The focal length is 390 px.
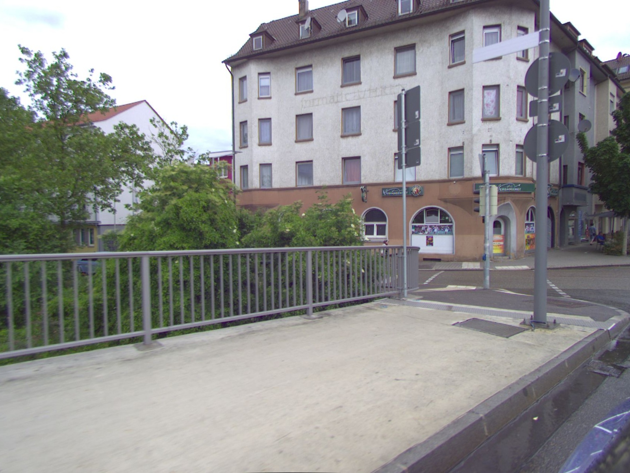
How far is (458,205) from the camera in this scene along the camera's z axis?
2305 cm

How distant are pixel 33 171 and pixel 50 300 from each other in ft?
33.6

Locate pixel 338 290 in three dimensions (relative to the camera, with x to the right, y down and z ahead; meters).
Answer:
(0.57, 1.29, 9.82)

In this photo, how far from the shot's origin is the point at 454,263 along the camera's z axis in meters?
21.7

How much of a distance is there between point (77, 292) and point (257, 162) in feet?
59.7

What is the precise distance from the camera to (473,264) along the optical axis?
20823 mm

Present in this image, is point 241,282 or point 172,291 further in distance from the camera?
point 241,282

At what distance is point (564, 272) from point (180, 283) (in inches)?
576

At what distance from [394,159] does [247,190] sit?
10.6 metres

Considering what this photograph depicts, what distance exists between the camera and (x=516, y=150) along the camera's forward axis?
22.0m

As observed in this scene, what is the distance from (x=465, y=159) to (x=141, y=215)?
18830 mm

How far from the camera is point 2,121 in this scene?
19.5 m

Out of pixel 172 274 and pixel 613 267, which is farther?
pixel 613 267

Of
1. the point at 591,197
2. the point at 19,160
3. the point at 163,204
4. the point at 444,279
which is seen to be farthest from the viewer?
the point at 591,197

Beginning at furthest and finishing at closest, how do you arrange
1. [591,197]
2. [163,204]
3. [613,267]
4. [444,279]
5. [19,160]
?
[591,197], [19,160], [613,267], [444,279], [163,204]

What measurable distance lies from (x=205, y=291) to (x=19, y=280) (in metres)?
8.87

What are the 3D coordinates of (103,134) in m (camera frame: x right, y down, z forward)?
(-11.18, -5.19, 20.01)

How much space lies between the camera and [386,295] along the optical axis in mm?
10578

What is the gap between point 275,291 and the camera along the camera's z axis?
36.1 ft

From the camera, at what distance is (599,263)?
775 inches

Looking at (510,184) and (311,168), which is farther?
(311,168)

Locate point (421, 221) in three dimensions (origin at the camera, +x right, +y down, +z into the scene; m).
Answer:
(6.44, -0.89, 24.14)

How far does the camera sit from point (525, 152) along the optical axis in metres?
22.7
